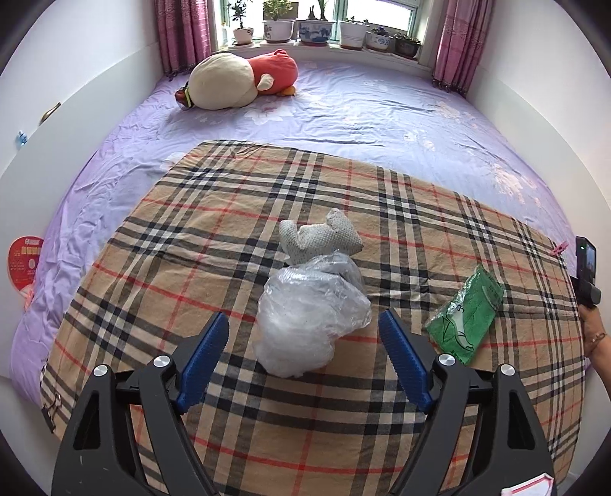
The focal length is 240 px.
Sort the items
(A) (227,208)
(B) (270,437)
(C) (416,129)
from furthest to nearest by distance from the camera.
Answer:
1. (C) (416,129)
2. (A) (227,208)
3. (B) (270,437)

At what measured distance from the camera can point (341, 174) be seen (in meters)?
0.236

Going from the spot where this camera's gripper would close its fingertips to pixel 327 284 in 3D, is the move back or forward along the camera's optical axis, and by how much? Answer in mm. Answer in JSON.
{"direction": "back", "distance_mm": 21}

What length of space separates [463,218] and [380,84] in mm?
1300

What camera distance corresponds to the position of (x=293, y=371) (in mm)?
111

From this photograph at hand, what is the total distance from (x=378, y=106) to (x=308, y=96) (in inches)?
12.71

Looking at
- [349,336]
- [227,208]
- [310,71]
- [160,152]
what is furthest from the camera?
[310,71]

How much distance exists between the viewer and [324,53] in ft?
3.679

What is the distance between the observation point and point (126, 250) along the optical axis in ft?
0.542

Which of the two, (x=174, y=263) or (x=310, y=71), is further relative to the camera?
(x=310, y=71)

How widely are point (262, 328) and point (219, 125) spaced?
852 mm

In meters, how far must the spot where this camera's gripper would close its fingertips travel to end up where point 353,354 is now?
0.041

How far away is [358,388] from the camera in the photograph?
11.9cm

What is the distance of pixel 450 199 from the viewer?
230 millimetres

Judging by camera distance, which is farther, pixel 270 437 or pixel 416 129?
pixel 416 129

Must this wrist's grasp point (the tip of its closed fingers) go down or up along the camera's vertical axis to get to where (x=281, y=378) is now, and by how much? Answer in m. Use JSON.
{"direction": "down", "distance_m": 0.039}

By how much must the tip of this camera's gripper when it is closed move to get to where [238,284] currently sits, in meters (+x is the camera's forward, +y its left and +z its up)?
(0.025, 0.045, 0.012)

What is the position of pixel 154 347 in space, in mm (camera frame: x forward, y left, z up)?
(123, 99, -64)

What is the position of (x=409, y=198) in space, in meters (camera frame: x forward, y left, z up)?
(0.222, -0.109, 0.054)

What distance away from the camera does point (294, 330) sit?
10.4cm

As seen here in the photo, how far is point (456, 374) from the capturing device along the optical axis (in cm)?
6.1

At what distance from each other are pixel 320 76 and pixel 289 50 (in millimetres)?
369

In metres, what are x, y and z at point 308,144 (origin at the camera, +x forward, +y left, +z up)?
(0.677, -0.013, 0.332)

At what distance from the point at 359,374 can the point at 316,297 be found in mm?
62

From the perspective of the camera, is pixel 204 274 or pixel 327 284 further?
pixel 204 274

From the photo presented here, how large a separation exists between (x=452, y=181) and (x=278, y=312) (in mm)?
760

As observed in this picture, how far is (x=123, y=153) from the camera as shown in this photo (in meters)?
0.615
